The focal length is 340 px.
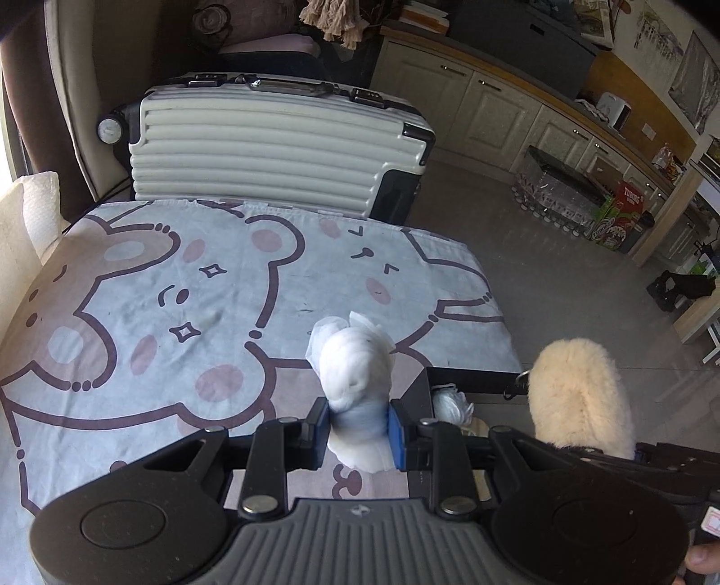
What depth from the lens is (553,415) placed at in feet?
0.651

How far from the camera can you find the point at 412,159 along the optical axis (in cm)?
46.8

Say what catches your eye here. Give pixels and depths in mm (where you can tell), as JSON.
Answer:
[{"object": "white ribbed suitcase", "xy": [279, 144], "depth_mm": 429}, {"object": "plush", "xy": [580, 396], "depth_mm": 187}, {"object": "box", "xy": [468, 383], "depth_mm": 338}, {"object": "bear-print cloth", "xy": [157, 293], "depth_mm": 362}, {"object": "white bundled sock-like cloth", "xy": [355, 365], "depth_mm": 136}, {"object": "white towel roll", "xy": [40, 207]}]

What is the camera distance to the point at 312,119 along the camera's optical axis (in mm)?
405

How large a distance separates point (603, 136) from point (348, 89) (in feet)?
4.691

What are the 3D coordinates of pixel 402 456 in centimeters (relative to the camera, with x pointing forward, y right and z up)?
(10.1, 1.4, -4.0)

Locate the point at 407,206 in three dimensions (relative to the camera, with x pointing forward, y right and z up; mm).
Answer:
(564, 87, 217)

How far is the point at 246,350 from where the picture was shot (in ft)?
1.143

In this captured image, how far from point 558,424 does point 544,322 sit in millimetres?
716

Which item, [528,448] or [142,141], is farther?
[142,141]

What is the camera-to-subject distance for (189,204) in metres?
0.463

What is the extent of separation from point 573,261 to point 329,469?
1254 millimetres

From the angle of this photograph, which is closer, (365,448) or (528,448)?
(528,448)

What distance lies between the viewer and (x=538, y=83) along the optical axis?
938 mm

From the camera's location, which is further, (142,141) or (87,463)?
(142,141)

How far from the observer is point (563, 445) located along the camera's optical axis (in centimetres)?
18.5

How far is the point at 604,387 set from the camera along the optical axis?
0.585 feet
